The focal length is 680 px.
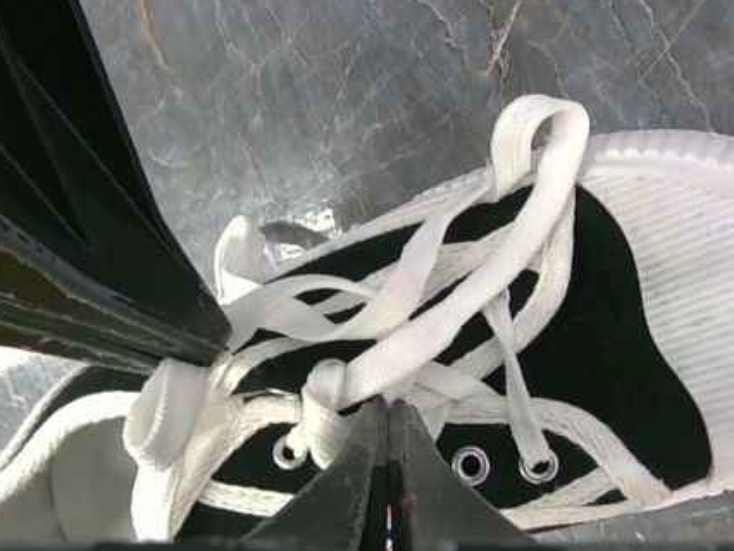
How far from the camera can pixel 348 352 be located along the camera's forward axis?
0.150 m

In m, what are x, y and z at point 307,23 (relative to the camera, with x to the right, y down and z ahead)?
(-0.019, -0.081, 0.225)

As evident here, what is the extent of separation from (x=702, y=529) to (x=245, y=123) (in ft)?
0.620

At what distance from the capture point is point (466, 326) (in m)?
0.156

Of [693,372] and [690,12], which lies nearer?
[693,372]

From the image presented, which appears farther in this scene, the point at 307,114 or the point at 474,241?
the point at 307,114

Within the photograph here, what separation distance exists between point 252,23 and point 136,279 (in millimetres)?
140

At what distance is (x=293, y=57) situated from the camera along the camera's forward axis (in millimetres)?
227

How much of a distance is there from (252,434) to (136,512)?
0.031m

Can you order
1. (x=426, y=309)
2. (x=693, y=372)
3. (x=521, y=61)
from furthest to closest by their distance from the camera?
(x=521, y=61), (x=426, y=309), (x=693, y=372)

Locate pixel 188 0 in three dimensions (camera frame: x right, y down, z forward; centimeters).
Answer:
(-6.2, -9.5, 24.3)

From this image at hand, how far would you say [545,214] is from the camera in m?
0.149

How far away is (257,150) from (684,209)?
0.461 feet

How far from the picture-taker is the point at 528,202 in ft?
0.503

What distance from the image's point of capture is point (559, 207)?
14.9cm

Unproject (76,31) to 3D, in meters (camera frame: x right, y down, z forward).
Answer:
(-0.050, -0.042, 0.123)

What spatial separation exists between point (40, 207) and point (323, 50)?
5.32 inches

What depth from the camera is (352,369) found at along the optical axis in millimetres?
145

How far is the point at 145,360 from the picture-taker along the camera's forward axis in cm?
12.9

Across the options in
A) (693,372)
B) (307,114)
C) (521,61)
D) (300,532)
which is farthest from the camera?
(307,114)

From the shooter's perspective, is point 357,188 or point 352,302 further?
point 357,188

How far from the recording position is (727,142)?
0.489 feet

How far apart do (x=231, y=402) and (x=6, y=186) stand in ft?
0.235
